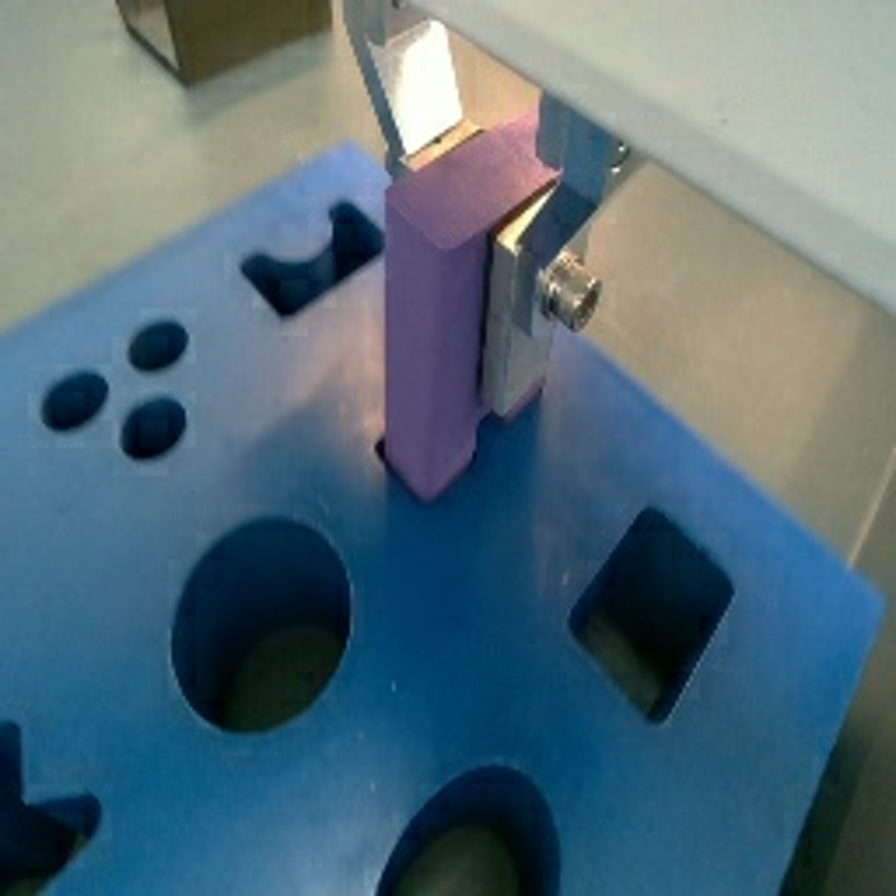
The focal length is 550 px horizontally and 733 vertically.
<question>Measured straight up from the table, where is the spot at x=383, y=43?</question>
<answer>0.125 metres</answer>
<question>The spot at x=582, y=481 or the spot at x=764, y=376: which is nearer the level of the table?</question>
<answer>the spot at x=764, y=376</answer>
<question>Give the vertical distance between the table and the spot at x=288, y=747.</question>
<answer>0.049 metres</answer>
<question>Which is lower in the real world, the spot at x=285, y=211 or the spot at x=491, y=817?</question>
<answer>the spot at x=491, y=817</answer>
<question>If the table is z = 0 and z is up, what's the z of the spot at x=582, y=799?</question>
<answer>0.049 metres</answer>
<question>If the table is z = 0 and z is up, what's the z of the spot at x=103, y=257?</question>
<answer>0.000 metres</answer>
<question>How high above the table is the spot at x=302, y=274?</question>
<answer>0.044 metres</answer>
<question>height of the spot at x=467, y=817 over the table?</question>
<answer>0.030 metres</answer>
